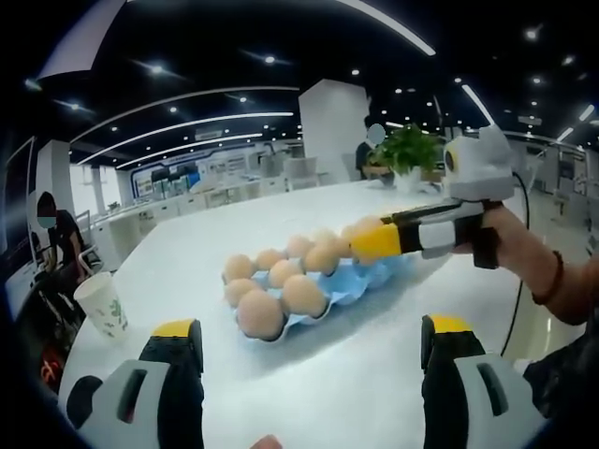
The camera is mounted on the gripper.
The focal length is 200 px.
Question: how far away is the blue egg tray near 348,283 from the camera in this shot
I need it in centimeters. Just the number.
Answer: 22

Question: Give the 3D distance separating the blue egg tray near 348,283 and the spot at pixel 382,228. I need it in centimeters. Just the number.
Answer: 8

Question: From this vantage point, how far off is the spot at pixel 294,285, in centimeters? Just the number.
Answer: 18

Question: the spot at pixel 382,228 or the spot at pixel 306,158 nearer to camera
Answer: spot at pixel 382,228

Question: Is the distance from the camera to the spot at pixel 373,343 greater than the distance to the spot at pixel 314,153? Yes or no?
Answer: no

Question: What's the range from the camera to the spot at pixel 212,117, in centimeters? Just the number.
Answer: 395

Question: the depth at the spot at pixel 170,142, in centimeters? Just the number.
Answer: 426

